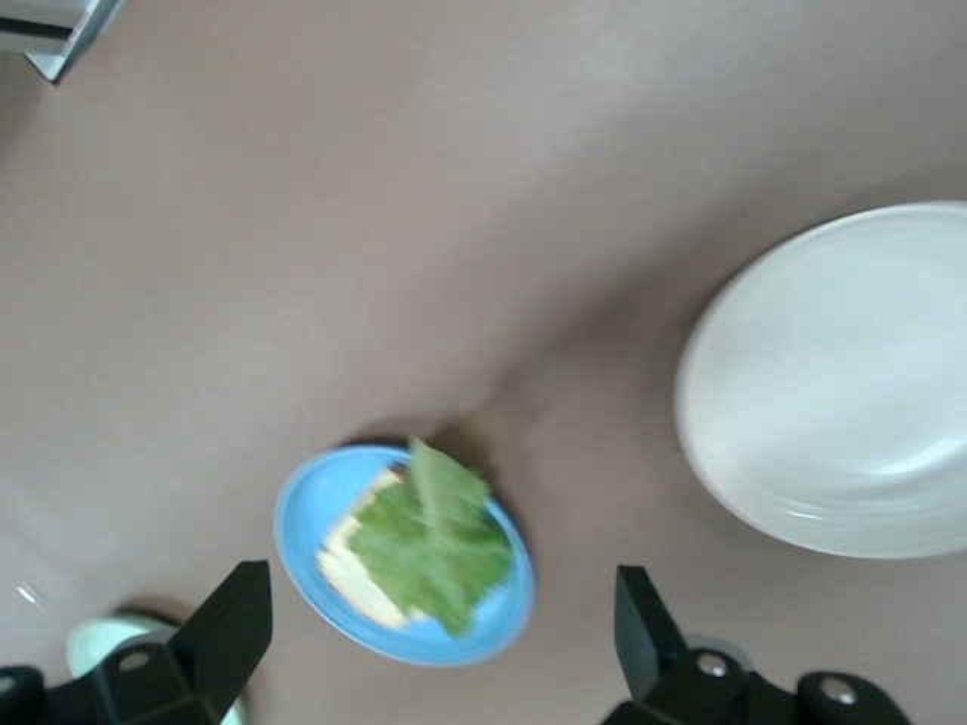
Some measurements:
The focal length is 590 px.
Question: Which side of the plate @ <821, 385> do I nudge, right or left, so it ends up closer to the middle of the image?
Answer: right

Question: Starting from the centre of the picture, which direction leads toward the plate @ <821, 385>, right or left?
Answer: right

